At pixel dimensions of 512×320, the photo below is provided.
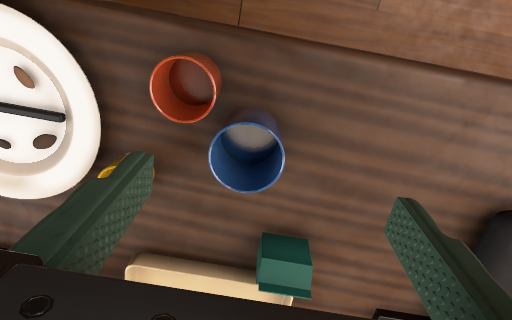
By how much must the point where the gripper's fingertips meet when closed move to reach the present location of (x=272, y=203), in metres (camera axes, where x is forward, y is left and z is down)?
(0.325, -0.016, 0.048)

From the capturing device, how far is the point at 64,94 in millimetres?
409

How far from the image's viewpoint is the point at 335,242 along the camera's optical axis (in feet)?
1.642

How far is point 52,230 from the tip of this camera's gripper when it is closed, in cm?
8.9

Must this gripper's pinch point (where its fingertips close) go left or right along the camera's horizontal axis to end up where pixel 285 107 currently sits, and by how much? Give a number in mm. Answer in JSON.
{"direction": "right", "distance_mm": 30}

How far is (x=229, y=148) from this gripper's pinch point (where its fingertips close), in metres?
0.291

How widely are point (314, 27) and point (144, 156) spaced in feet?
3.591

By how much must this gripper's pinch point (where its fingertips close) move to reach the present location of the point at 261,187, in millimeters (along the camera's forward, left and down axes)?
(229, 2, 16)

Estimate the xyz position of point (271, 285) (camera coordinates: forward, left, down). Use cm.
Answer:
(43.0, -2.0, 16.5)

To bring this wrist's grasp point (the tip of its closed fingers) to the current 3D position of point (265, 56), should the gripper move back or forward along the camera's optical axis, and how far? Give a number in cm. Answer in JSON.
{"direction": "forward", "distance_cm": 24.3}

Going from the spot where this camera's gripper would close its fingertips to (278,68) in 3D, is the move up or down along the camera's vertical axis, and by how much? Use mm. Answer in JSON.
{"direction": "up", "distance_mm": 127}

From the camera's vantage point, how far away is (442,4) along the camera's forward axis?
1068 millimetres

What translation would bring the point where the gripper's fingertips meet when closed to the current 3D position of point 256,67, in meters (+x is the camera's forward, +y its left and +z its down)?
(0.249, 0.007, -0.129)

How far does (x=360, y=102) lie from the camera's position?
41.3 cm

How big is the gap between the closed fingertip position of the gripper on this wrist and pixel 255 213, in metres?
0.339

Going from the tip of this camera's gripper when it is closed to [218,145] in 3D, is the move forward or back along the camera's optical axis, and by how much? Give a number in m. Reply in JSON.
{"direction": "forward", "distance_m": 0.263}

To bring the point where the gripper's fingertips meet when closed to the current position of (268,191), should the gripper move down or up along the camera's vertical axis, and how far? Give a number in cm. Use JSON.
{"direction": "down", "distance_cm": 2.9}

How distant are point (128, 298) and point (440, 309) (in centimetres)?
10.0

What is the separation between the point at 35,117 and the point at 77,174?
88 mm

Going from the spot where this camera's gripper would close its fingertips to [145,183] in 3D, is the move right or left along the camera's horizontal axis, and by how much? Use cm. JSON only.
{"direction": "left", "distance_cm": 5.5}
